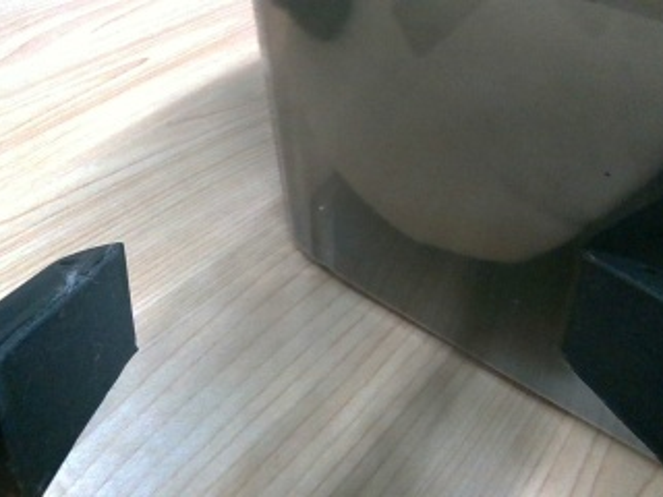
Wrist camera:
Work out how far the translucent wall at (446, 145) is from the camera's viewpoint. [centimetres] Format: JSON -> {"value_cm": 10.0}
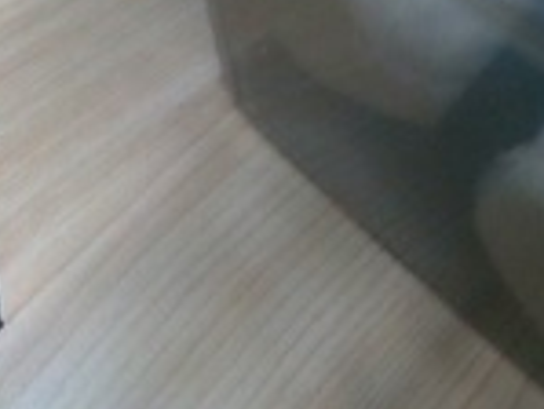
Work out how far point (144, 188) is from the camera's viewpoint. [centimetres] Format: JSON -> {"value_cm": 24.5}
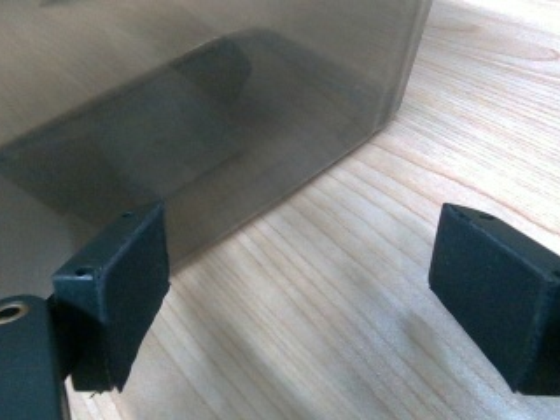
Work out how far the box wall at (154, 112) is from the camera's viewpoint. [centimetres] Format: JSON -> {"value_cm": 7.9}
